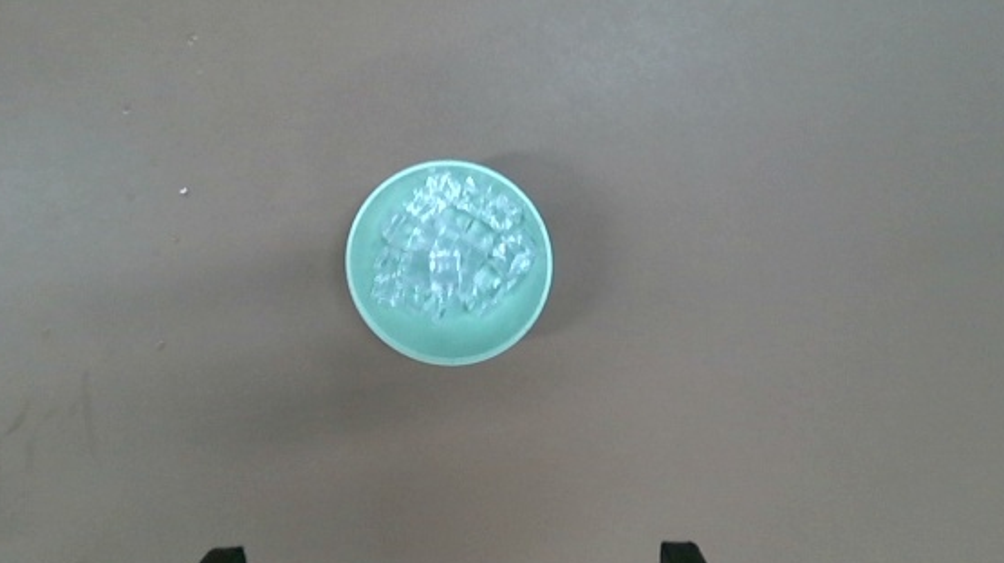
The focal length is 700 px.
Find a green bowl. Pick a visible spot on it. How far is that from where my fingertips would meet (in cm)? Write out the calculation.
Where the fingertips would meet: pixel (454, 556), depth ≈ 16.4 cm
Green bowl: pixel (463, 340), depth ≈ 48.5 cm
Forward = object depth − fingertip depth = 48.5 − 16.4 = 32.1 cm
Right of the fingertips ≈ -1.5 cm
Down from the fingertips ≈ -3.4 cm
Total distance = √(forward² + right² + down²) = √(32.1² + (-1.5)² + (-3.4)²) = 32.3 cm
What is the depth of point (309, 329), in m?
0.52
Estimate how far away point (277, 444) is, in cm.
54.6
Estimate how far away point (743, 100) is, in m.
0.47
